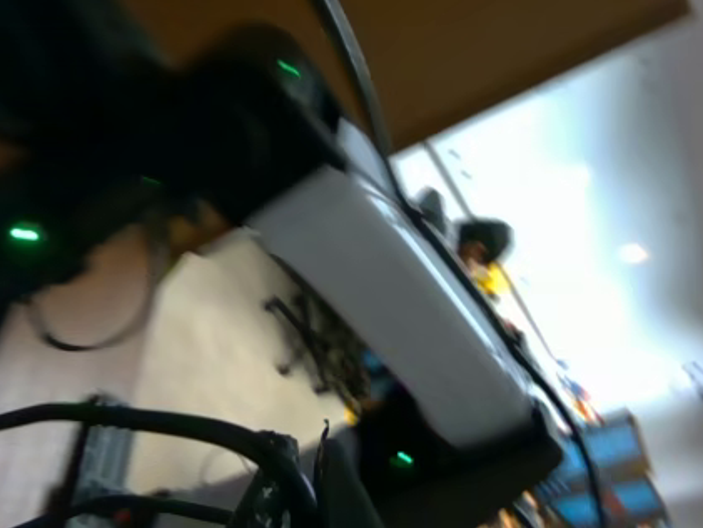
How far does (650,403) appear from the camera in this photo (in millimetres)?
3775

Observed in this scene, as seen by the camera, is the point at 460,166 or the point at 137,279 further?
the point at 460,166

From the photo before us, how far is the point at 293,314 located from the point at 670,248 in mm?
2022

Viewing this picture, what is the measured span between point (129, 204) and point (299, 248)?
3.13 inches

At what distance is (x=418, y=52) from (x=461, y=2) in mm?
75

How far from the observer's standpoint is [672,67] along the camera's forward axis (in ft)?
7.652

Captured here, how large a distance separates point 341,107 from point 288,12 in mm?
455

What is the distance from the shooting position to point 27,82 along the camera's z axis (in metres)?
0.207

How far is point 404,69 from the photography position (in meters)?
0.710

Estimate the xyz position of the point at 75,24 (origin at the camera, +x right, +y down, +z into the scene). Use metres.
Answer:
(-0.106, -0.092, 0.203)

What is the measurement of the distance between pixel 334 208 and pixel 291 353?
8.828ft

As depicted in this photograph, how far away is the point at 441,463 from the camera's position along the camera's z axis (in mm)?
313

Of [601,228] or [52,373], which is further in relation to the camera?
[601,228]

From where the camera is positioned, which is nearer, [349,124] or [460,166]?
[349,124]

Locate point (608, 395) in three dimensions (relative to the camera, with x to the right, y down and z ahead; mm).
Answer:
(1739, 891, 3755)

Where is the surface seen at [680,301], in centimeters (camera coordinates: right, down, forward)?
(187.1, 21.6, 318.6)

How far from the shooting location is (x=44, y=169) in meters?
0.224

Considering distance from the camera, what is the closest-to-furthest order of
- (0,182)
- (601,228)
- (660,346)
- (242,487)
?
(0,182) → (242,487) → (601,228) → (660,346)

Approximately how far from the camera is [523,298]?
10.573ft

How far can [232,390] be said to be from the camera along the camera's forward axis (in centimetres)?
226.2

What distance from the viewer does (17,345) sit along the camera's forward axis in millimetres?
561

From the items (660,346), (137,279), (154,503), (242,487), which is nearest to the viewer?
(242,487)

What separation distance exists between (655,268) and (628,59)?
123.7 centimetres
